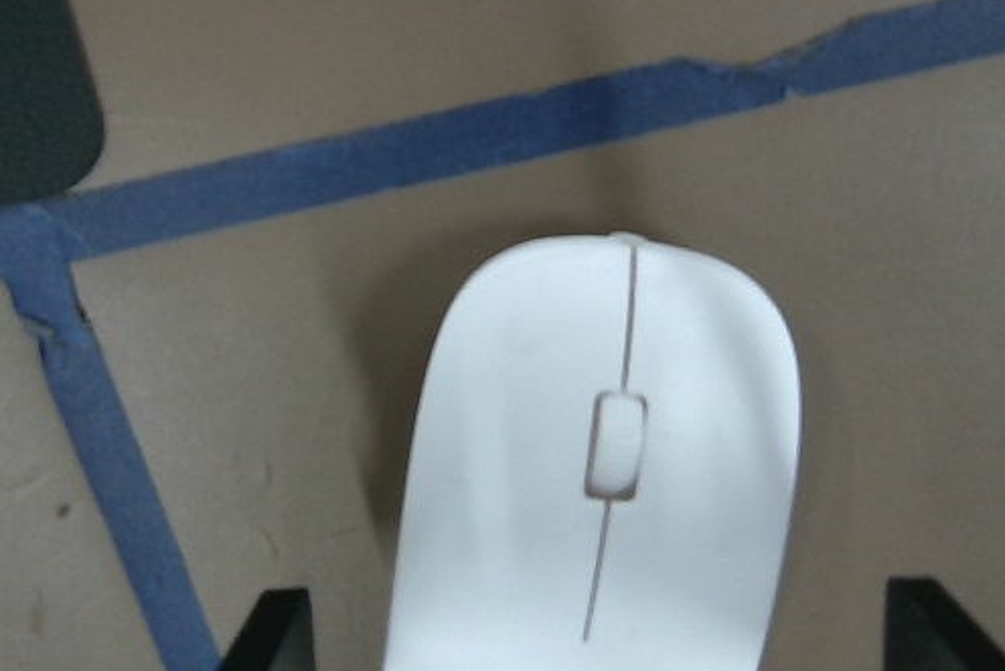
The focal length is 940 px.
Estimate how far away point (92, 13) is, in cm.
13.1
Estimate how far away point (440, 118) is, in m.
0.138
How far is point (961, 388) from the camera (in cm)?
15.7
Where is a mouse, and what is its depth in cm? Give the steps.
Pixel: (602, 471)
Endpoints: (408, 479), (788, 528)
Apparent size = sqrt((788 - 408)^2 + (528 - 479)^2) = 383 px
Physical size: about 5.8 cm
Depth = focal length * physical size / apparent size = 940 * 5.8 / 383 = 14.2 cm
